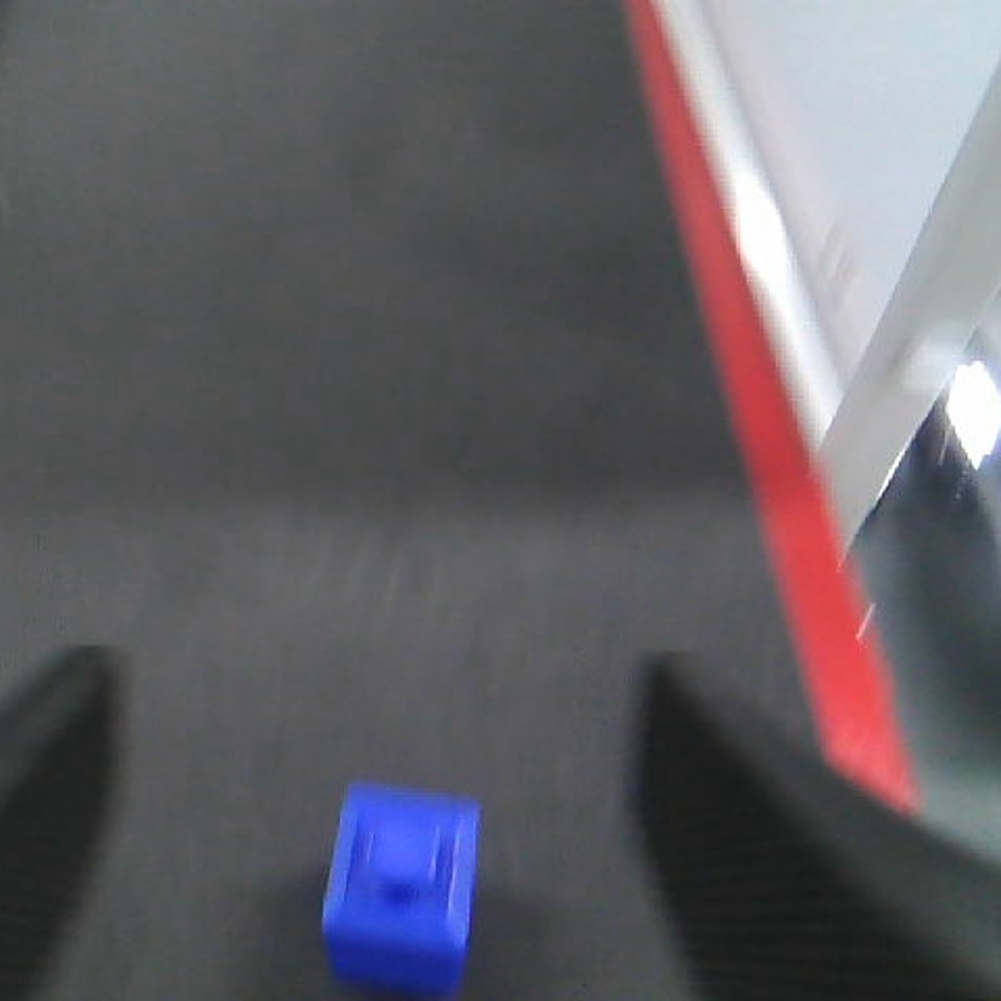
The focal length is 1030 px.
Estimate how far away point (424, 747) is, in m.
0.437
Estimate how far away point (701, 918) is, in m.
0.104
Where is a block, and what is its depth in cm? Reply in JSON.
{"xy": [407, 845], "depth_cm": 32.5}
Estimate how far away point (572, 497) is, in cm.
52.4
